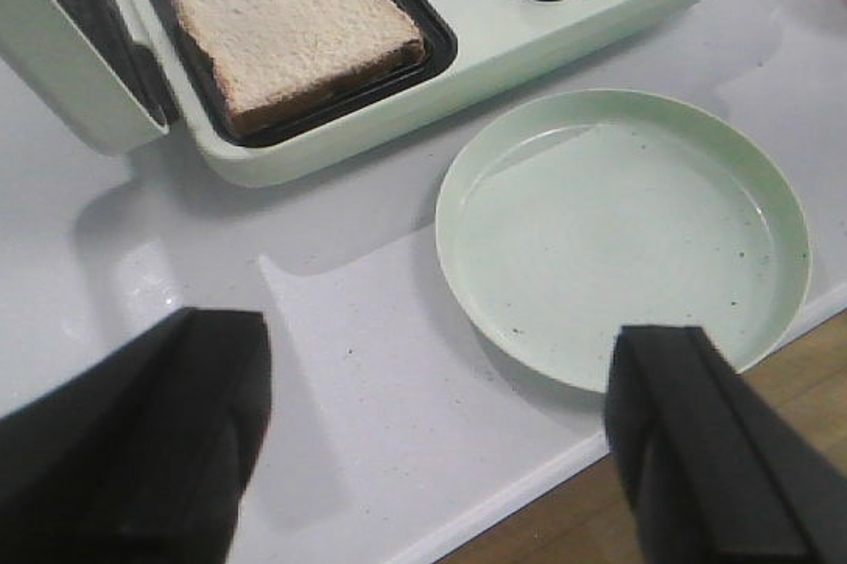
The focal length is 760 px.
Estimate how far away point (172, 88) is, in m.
0.400
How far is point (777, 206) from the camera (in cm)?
39.8
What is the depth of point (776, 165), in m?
0.401
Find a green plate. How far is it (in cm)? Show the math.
Position in the image: (598, 212)
Endpoints: (441, 263), (801, 210)
Size in pixels = sqrt((801 - 441)^2 + (263 - 210)^2) = 364 px
Actual size: about 18.4 cm
Distance from the camera = focal length * actual size / size in pixels = 760 * 18.4 / 364 = 38.4 cm
